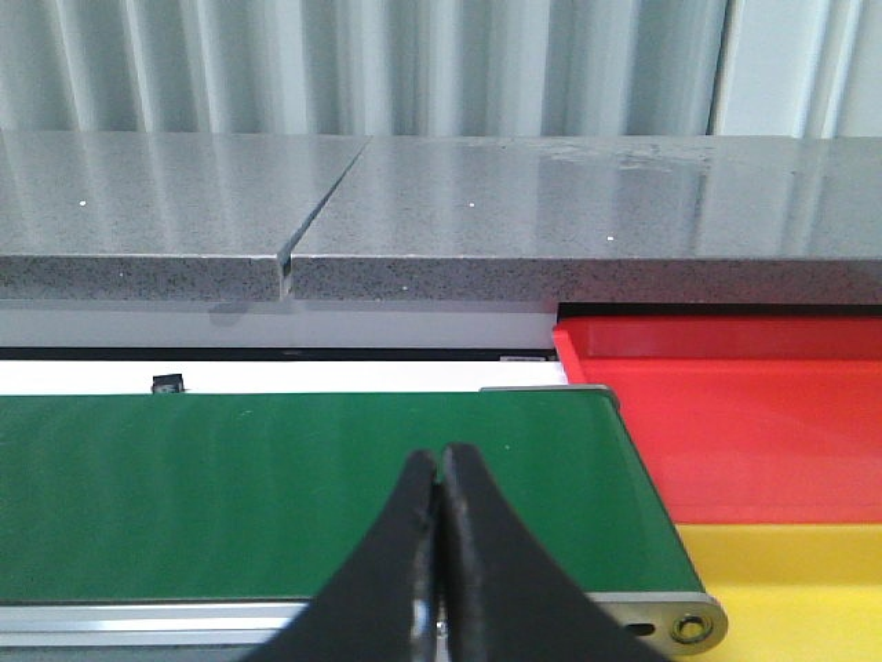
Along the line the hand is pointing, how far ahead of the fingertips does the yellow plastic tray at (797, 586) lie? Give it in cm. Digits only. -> 17.4
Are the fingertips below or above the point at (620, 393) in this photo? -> below
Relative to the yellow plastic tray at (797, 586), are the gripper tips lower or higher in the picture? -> higher
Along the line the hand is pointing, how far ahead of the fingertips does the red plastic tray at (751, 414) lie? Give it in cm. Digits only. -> 33.8
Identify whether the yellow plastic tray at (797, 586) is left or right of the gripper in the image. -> right
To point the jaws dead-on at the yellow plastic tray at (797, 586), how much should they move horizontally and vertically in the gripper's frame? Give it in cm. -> right 17.4, down 17.4
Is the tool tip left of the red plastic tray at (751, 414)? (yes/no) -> yes
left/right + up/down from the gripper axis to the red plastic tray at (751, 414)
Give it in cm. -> right 22.0, down 16.8
